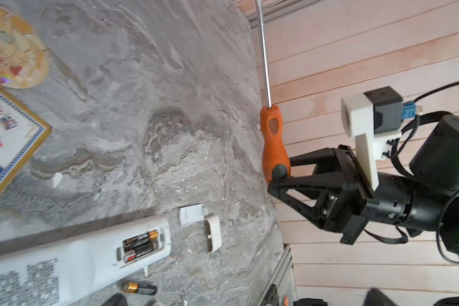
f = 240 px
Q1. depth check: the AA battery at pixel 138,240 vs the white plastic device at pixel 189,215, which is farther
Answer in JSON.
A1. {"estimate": "white plastic device"}

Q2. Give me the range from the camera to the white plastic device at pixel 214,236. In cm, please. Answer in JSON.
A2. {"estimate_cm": 40.0}

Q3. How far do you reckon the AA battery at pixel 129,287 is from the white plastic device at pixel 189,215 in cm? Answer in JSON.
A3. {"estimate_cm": 12.7}

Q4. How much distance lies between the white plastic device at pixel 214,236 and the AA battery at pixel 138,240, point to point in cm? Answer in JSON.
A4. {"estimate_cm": 16.3}

